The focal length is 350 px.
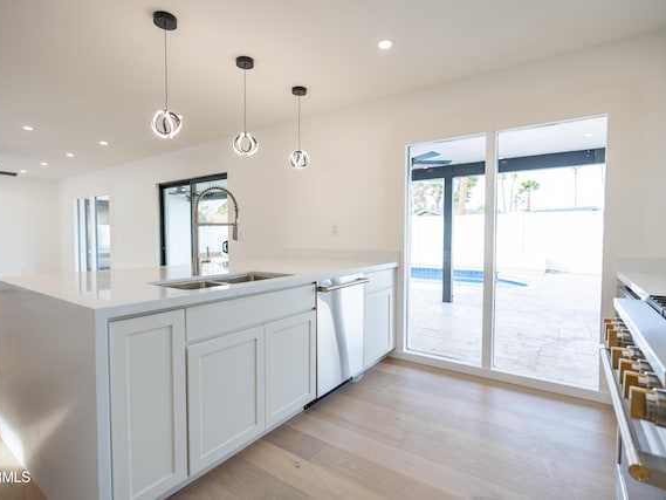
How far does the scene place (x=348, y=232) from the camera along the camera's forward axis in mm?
3574

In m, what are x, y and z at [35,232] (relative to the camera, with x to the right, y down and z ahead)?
(-6.57, -0.39, 7.56)

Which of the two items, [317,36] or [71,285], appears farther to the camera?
[317,36]

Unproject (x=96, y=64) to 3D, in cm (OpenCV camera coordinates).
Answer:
(-176, -137, 255)

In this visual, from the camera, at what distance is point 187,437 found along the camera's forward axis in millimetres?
1494

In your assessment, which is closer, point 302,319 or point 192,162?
point 302,319

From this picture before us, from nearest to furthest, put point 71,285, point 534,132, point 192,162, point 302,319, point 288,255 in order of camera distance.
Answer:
point 71,285 → point 302,319 → point 534,132 → point 288,255 → point 192,162

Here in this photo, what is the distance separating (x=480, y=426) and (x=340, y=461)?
3.01 feet

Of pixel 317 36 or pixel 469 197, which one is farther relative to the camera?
pixel 469 197

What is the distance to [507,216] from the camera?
294 centimetres

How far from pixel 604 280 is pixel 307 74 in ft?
8.69

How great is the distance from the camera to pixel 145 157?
220 inches

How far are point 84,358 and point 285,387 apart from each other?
1.09 meters

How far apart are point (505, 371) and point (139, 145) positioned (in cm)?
519

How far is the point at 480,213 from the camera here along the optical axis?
9.96ft

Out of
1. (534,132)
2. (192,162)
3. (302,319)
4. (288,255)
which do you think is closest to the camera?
(302,319)

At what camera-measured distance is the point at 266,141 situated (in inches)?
165

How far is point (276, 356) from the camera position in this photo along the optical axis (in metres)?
1.97

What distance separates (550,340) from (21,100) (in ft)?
17.2

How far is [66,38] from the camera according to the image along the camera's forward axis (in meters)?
2.20

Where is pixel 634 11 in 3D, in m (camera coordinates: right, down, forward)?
(1.72, -1.36, 2.08)

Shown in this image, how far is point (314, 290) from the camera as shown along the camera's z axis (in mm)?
2251

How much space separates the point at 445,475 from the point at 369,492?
0.39 metres
